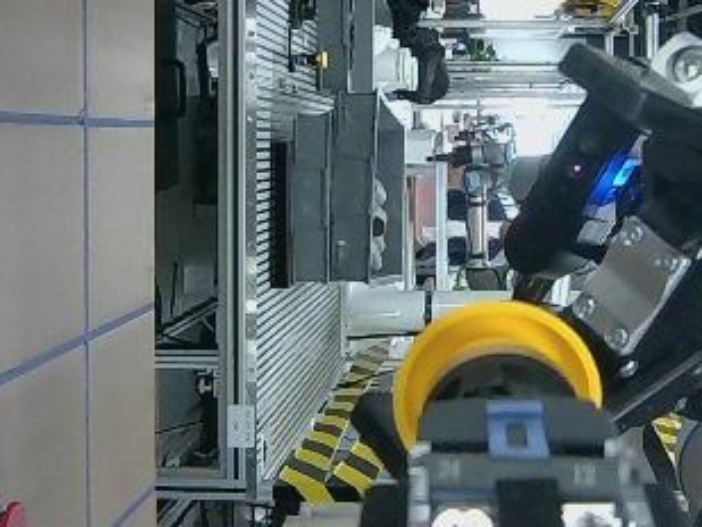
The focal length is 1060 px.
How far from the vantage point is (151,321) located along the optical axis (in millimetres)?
1348

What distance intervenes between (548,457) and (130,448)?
1.191 m

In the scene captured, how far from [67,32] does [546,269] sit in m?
0.867

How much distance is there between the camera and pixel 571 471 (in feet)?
0.469

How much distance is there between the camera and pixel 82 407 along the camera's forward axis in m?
1.153

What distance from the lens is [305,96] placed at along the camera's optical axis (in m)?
2.131

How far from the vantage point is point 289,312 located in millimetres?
2045

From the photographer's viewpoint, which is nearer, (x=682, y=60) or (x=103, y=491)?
(x=682, y=60)

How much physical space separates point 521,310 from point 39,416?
0.901m

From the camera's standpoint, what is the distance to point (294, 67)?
2.048m

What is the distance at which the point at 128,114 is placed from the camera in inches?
49.56

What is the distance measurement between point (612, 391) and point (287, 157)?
180.4cm

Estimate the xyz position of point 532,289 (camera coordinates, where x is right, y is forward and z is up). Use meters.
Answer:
(0.057, 0.331, -0.008)

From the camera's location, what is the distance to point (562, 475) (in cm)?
14.2

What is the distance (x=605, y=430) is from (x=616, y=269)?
0.124 m

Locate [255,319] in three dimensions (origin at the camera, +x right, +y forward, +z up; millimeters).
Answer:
(-157, 1808, -91)

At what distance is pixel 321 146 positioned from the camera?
81.05 inches

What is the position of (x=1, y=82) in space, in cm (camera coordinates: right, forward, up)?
(-30.6, 95.2, 16.0)

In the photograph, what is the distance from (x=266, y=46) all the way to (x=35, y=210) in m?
0.911
